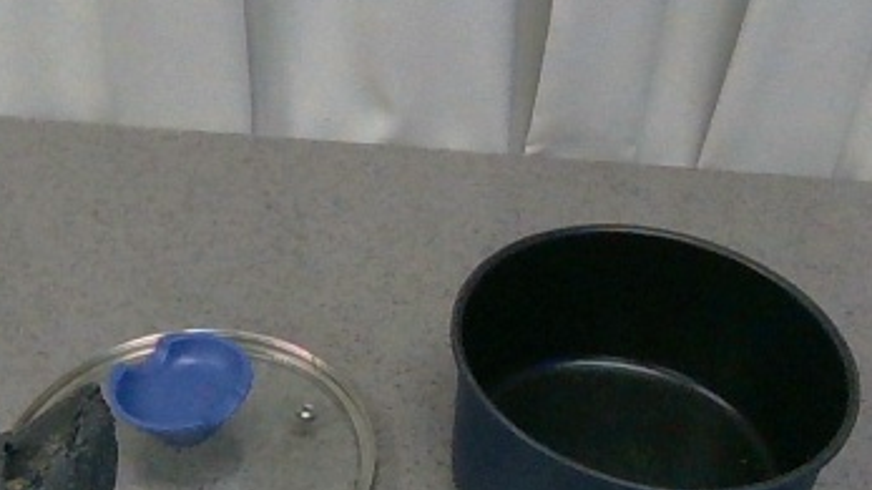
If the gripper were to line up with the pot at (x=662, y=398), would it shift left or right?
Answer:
Right
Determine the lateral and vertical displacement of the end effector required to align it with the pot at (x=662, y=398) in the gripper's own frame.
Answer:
10.8 centimetres right and 25.5 centimetres down
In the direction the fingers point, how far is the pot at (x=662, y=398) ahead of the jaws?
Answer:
32.3 centimetres
